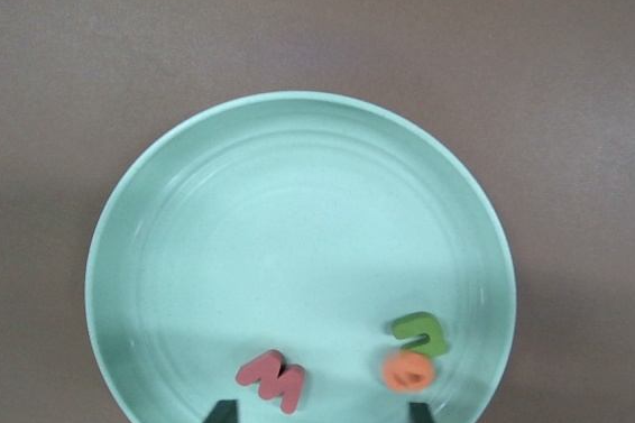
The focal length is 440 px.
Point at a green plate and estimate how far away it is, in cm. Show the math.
Location: (290, 221)
Edge pixels: (118, 186), (485, 404)
Size in pixels = √((485 − 118)² + (404 − 186)²) = 427 px
Real size ≈ 19.7 cm
Distance from the camera = focal length × real size ÷ size in pixels = 440 × 19.7 ÷ 427 = 20.3 cm
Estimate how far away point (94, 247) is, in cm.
19.0
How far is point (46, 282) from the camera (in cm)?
22.1
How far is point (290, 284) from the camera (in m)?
0.217
